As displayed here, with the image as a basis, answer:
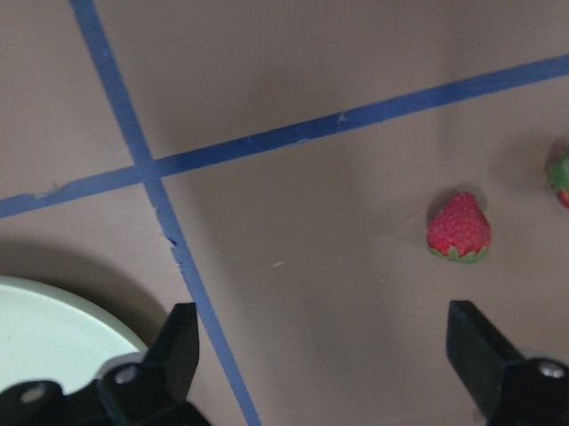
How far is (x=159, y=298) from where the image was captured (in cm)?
24.4

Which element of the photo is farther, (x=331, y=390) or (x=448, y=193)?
(x=331, y=390)

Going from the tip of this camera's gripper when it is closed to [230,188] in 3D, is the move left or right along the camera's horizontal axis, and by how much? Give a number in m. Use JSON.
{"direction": "left", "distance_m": 0.043}

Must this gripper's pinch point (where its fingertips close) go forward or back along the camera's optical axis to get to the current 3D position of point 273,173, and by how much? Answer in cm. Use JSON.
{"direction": "forward", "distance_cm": 5.2}

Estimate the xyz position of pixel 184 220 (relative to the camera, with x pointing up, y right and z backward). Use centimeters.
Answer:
(-0.5, -5.7, -22.1)

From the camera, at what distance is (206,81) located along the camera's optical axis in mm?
189

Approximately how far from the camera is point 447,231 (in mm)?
207

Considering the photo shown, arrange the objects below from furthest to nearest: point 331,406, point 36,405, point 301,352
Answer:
point 331,406, point 301,352, point 36,405

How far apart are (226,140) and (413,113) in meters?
0.092

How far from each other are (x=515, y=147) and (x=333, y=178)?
0.306ft

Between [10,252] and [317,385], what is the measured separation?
8.08 inches

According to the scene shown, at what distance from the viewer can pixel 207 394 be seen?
28.4 cm

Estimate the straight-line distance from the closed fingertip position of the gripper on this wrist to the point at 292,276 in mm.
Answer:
83

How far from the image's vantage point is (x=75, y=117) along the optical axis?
0.194 meters

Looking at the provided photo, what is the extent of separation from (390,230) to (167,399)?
16.5 cm

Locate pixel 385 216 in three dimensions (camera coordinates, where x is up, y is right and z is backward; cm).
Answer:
(-0.2, 5.1, -22.6)

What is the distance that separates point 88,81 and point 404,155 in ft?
0.503

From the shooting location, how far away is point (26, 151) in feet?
0.656

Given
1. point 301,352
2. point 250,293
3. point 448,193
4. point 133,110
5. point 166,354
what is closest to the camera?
point 166,354

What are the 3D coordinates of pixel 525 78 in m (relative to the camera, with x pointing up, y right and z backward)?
(0.063, 0.110, -0.195)

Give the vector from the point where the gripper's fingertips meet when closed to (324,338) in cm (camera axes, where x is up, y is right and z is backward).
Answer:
(-4.2, 0.9, -10.6)

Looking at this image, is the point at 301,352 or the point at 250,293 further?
the point at 301,352

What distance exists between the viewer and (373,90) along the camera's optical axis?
19.4 cm

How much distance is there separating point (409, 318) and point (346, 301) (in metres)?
0.044

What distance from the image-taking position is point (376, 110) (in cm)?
19.9

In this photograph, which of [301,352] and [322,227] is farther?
[301,352]

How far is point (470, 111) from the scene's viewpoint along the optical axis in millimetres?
201
